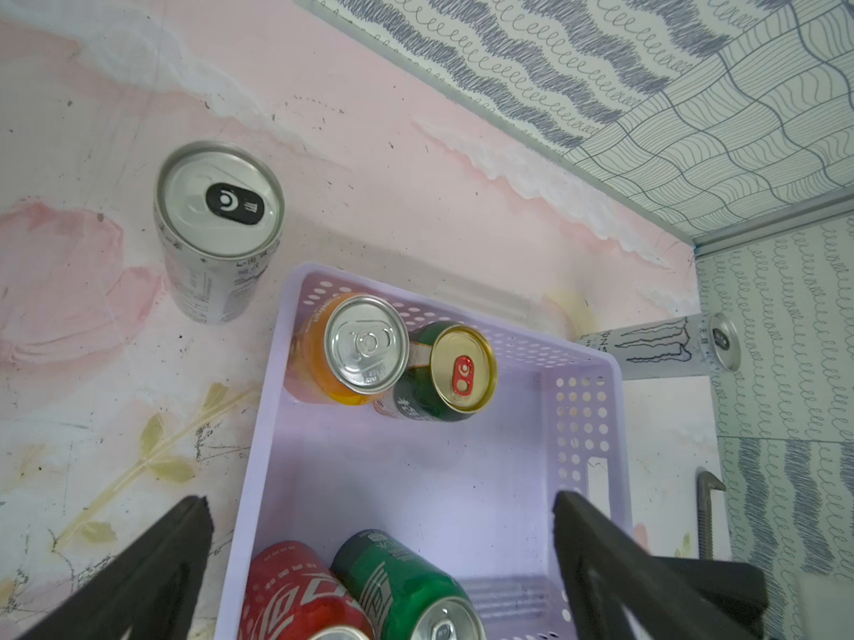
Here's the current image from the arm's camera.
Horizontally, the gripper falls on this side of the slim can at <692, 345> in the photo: left
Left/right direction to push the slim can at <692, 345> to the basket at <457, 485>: left.
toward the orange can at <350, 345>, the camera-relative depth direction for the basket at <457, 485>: closer
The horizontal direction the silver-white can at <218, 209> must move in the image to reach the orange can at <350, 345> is right.
